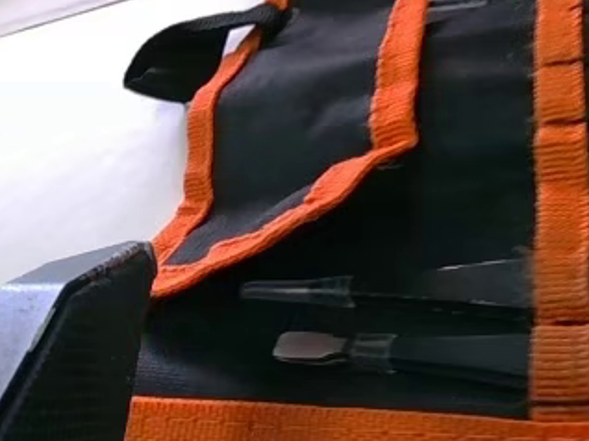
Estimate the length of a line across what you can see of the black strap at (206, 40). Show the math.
Physical span ≈ 4.1 cm
Edges: (138, 92), (251, 7)
Apparent span = √((251 − 138)² + (92 − 7)²) = 141 px
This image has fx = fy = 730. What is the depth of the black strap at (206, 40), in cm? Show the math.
Distance from the camera = focal length × physical span ÷ apparent span = 730 × 4.1 ÷ 141 = 21.2 cm
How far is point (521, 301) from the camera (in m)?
0.122
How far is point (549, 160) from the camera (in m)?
0.139
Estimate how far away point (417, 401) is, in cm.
12.1
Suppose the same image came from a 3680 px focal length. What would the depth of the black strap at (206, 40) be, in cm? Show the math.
Distance from the camera = focal length × physical span ÷ apparent span = 3680 × 4.1 ÷ 141 = 107.0 cm
